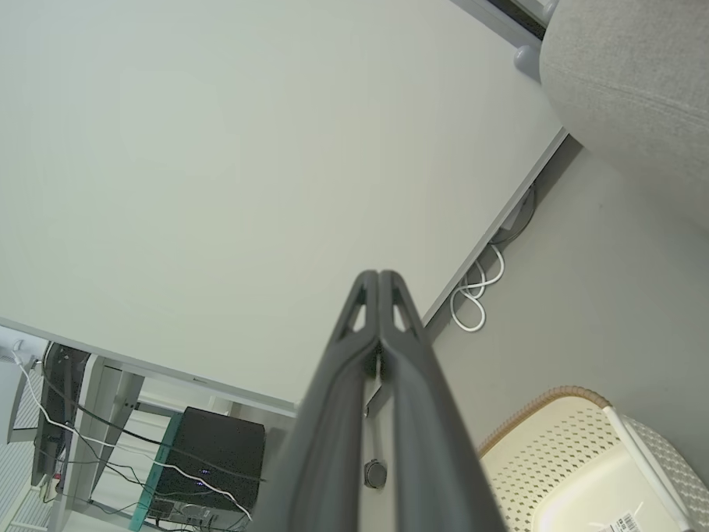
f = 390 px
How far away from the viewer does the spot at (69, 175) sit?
0.704 m.
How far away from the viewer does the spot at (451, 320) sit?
0.946 m.
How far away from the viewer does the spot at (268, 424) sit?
2.216 m.
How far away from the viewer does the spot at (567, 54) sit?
0.321 m.
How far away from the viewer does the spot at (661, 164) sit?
0.245 m.
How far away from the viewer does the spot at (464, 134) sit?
0.694 m.
